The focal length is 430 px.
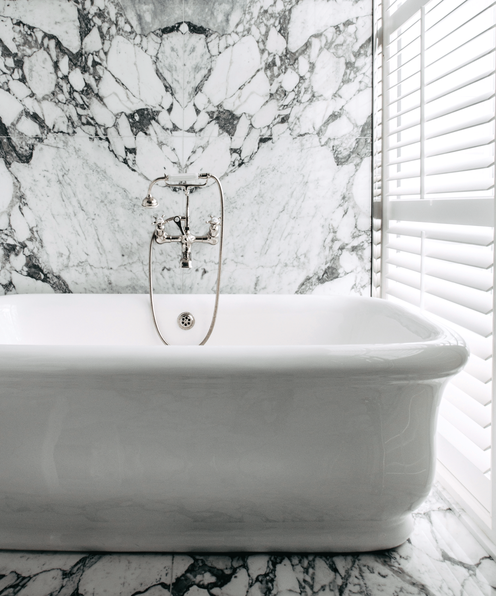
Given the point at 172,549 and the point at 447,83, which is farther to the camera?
the point at 447,83

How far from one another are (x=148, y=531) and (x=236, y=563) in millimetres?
224

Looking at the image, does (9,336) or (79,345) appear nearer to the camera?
(79,345)

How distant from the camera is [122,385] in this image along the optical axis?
0.88 meters

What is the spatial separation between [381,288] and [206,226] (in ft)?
2.69

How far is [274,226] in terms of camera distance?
6.24ft

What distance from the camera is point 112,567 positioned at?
1009mm

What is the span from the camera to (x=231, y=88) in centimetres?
182

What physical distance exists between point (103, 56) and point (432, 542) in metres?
2.08

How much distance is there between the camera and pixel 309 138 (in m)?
1.86

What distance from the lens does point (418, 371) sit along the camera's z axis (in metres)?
0.88

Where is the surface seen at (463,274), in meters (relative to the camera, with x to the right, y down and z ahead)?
(0.62, -0.07, 1.22)

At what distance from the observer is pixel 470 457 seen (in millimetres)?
1186

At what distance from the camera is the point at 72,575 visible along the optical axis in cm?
99

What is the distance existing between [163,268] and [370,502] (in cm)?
127

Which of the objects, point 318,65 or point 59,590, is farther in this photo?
point 318,65

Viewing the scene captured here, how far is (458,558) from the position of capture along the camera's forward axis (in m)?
1.04

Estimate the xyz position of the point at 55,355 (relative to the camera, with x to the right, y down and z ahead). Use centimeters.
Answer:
(-39, 12, 87)

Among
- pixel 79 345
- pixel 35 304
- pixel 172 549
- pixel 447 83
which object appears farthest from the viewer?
pixel 35 304

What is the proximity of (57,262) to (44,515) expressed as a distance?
1171 mm

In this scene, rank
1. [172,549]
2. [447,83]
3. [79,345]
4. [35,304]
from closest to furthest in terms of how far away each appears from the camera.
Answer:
1. [79,345]
2. [172,549]
3. [447,83]
4. [35,304]

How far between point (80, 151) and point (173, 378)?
54.1 inches

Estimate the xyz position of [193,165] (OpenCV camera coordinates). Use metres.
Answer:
(-0.23, -0.57, 1.85)
